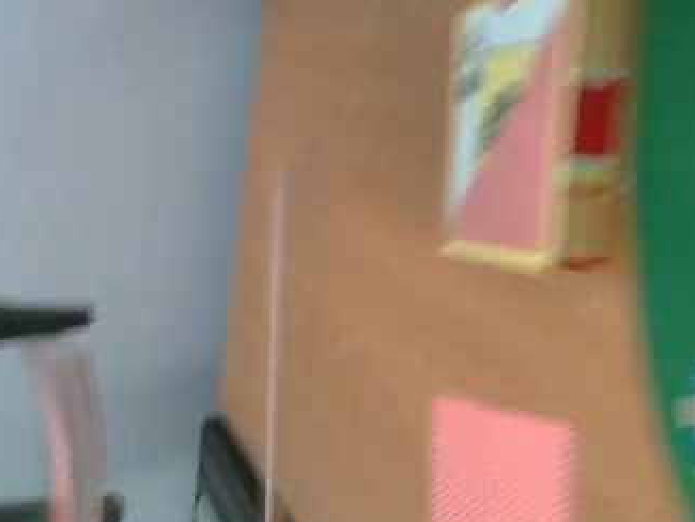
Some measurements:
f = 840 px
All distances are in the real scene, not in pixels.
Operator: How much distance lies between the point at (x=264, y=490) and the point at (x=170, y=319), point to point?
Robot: That's roughly 18.0 centimeters.
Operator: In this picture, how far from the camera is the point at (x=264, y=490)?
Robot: 56.5 centimeters or so.
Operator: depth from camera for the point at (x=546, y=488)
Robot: It's about 30.1 centimeters away.
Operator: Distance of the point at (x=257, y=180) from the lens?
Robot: Close to 58.3 centimeters.
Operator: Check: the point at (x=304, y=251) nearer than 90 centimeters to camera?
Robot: yes
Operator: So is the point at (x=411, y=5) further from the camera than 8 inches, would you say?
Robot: yes
